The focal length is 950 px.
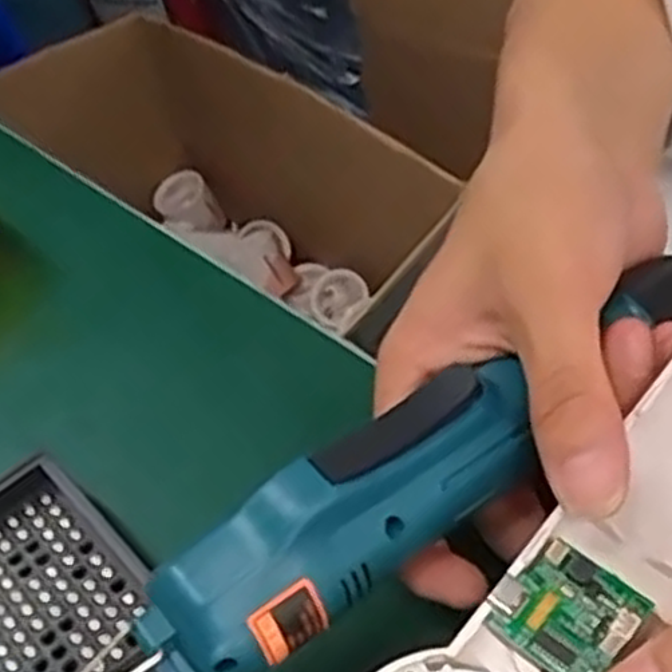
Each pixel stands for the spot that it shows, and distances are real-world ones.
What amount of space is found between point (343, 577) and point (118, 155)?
92.3 cm

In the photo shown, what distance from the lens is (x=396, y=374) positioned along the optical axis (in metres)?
0.275

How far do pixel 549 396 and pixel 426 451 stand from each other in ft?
0.110

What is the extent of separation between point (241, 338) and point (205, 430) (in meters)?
0.038

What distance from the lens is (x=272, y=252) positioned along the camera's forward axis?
103.1cm

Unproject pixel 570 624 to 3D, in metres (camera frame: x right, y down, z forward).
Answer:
(0.056, 0.069, 0.217)

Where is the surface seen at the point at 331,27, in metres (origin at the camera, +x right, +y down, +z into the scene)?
(-0.002, -0.435, 1.444)

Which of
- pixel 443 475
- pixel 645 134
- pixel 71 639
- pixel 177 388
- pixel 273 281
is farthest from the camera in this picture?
pixel 273 281

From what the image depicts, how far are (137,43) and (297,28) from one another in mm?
471

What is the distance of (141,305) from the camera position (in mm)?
365

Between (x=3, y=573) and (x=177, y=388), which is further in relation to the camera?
(x=177, y=388)

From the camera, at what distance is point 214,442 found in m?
0.336

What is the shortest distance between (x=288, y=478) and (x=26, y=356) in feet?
0.533

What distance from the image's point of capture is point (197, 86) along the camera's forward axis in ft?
3.580

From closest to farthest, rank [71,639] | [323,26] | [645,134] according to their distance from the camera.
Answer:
[71,639]
[645,134]
[323,26]

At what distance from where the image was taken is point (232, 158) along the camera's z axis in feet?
3.761

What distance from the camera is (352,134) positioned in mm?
1171

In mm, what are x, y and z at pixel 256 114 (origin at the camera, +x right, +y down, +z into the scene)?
(-87, -245, 1133)

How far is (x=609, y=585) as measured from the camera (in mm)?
220

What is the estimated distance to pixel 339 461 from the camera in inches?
9.14

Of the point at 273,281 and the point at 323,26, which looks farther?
the point at 323,26

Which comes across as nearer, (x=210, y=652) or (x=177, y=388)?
(x=210, y=652)

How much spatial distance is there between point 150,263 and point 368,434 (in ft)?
0.548
